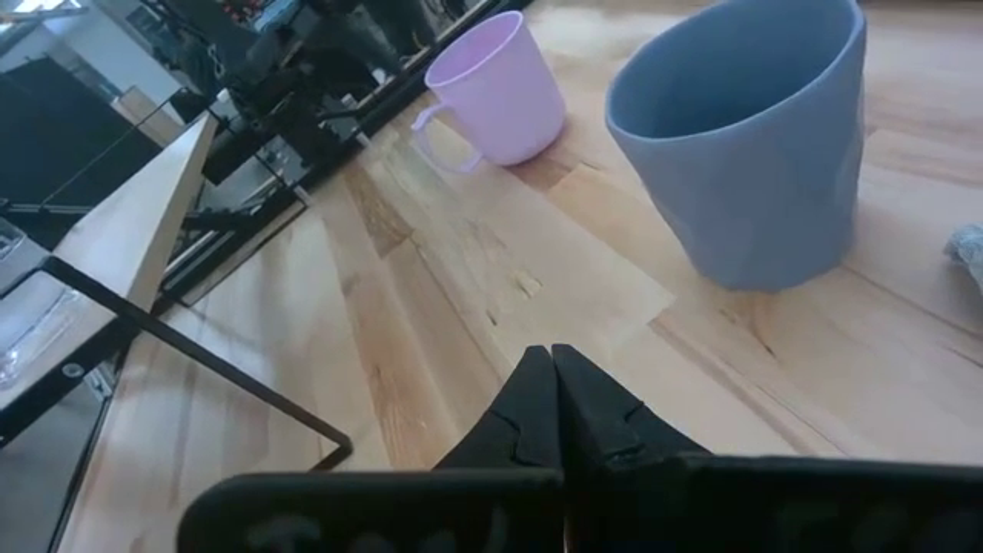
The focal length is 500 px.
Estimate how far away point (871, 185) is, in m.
0.226
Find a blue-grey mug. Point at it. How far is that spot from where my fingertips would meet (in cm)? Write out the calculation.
Where the fingertips would meet: at (540, 363), depth ≈ 10.9 cm
Blue-grey mug: at (753, 146), depth ≈ 16.0 cm
Forward = object depth − fingertip depth = 16.0 − 10.9 = 5.1 cm
Right of the fingertips ≈ 7.4 cm
Down from the fingertips ≈ -6.1 cm
Straight-line distance = √(forward² + right² + down²) = √(5.1² + 7.4² + (-6.1)²) = 10.9 cm
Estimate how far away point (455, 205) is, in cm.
42.5
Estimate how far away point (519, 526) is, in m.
0.036
